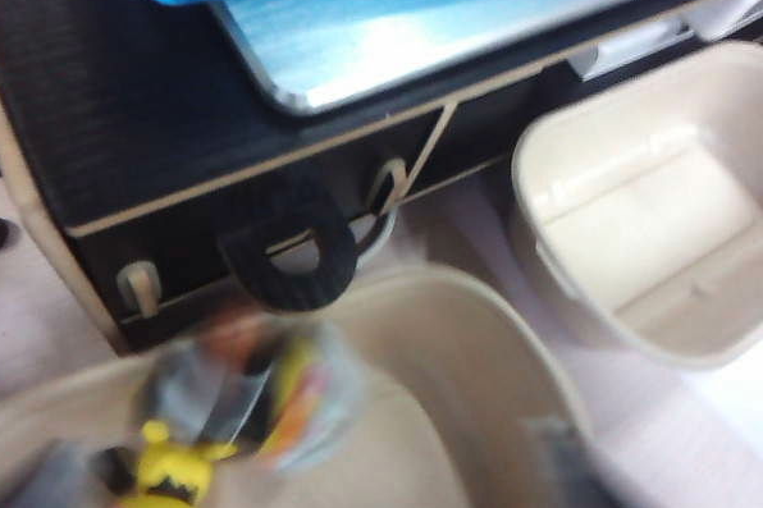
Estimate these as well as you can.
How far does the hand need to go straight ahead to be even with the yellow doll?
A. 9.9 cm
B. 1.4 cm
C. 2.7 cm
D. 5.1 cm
D. 5.1 cm

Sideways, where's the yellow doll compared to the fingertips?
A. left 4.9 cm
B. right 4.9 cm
A. left 4.9 cm

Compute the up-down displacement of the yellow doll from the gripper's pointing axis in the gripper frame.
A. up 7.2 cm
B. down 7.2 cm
B. down 7.2 cm

